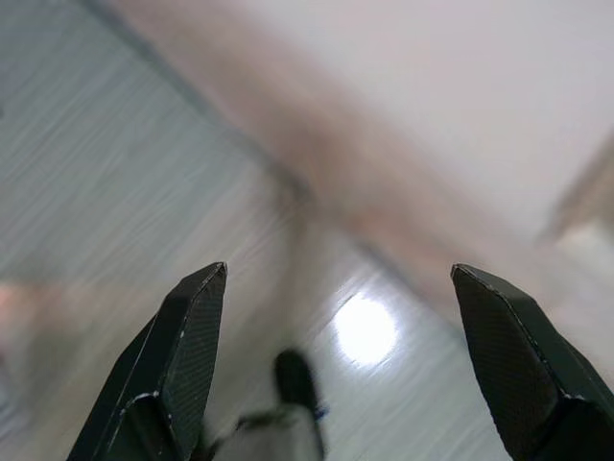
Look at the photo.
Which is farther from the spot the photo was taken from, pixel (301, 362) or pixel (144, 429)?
pixel (301, 362)
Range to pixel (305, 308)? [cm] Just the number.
63.3
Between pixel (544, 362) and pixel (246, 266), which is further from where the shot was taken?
pixel (246, 266)
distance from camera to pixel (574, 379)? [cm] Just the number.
6.6
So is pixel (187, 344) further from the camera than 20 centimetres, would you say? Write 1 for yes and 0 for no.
0
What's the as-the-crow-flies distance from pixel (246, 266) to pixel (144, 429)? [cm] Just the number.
59.5
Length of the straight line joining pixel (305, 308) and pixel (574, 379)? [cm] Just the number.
57.9
